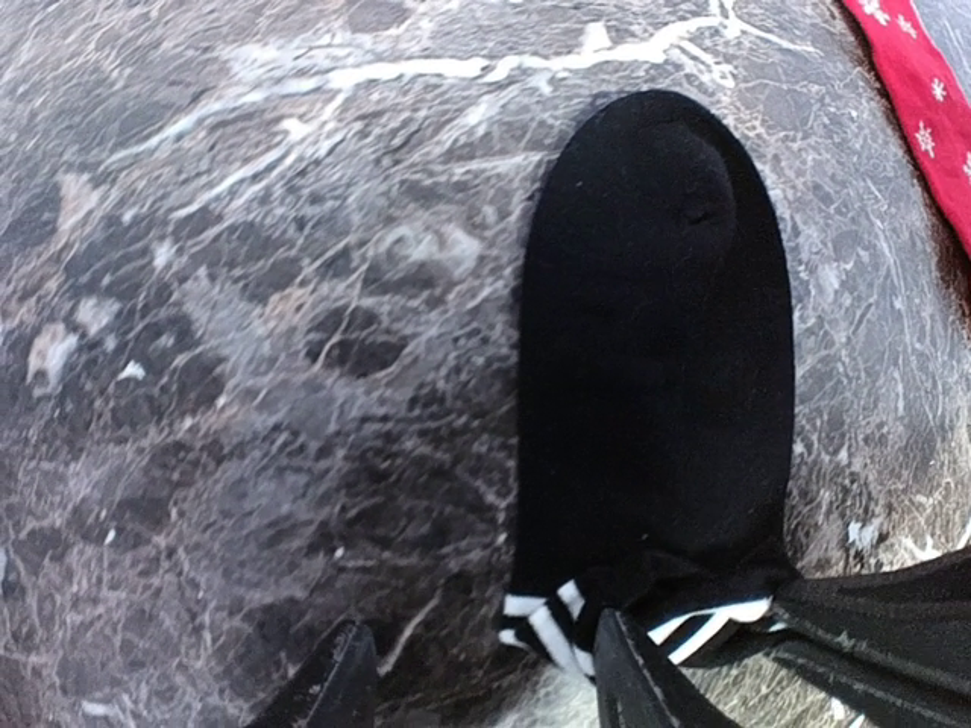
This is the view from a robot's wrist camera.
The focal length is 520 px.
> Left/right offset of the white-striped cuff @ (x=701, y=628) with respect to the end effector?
right 1.9 in
